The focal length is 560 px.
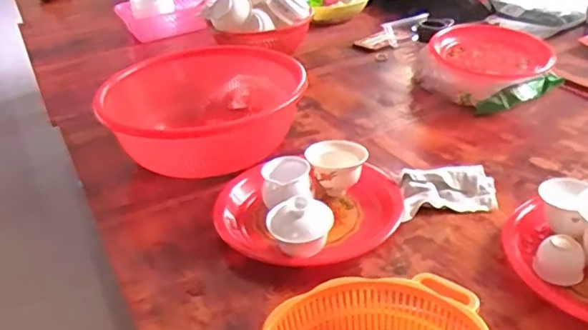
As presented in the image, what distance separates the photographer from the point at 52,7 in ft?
6.758

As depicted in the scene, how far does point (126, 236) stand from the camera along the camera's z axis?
2.630ft

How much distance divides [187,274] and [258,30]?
0.743 m

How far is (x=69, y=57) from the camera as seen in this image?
151.5 cm

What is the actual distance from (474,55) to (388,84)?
0.629ft

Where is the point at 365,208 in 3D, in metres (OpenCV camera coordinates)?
(0.103, 0.063, 0.815)

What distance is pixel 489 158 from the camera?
0.914m

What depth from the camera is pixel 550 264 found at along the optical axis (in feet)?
2.144

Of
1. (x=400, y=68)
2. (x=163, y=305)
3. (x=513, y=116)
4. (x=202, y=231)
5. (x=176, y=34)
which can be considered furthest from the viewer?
(x=176, y=34)

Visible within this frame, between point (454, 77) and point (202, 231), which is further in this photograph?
point (454, 77)

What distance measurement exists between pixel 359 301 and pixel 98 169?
54.0 centimetres

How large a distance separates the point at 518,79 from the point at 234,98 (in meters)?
0.546

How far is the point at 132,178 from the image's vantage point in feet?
2.969

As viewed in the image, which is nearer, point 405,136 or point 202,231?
point 202,231

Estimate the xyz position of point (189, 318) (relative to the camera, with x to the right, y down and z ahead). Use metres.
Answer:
(-0.123, 0.180, 0.657)

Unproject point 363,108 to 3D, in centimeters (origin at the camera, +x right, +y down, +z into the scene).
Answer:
(13.5, -11.0, 109.7)

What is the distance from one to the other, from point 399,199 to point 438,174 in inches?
3.34

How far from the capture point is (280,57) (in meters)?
1.146

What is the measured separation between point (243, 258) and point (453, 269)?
10.46 inches

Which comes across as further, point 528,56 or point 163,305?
point 528,56

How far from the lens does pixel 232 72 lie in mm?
1135

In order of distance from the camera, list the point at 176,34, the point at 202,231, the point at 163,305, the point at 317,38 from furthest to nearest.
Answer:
the point at 176,34, the point at 317,38, the point at 202,231, the point at 163,305

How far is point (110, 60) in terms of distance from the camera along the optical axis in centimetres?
149.0
